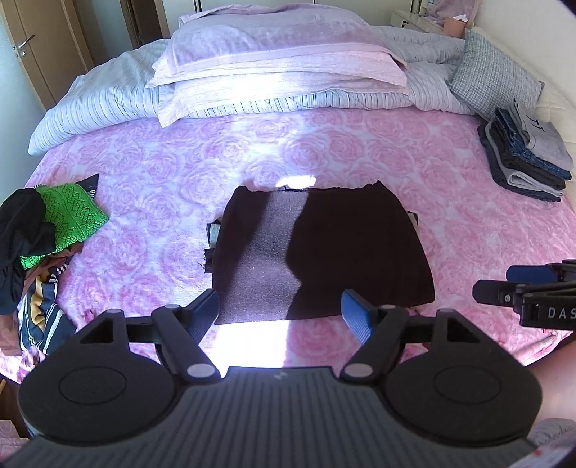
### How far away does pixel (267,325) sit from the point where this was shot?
Roughly 436mm

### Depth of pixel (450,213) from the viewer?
Roughly 567mm

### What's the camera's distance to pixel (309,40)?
Roughly 594mm

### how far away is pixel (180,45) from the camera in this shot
Roughly 590mm

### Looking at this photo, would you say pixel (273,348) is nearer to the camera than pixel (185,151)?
Yes

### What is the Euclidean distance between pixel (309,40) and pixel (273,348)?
Roughly 743mm

